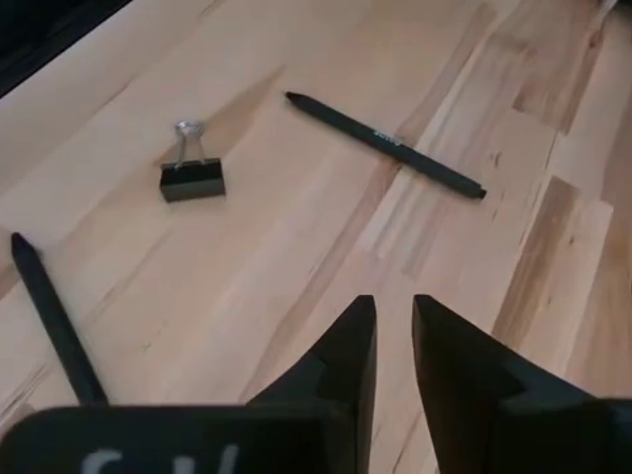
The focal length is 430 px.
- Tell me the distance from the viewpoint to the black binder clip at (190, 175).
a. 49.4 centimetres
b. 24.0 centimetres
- b
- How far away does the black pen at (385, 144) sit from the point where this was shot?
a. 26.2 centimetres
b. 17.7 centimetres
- a
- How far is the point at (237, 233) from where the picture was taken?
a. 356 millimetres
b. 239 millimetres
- b
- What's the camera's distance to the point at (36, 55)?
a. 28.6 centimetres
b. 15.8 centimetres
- a
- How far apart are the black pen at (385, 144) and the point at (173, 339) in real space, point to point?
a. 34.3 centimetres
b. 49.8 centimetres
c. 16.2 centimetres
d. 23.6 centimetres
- c
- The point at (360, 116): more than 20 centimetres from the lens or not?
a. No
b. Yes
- b
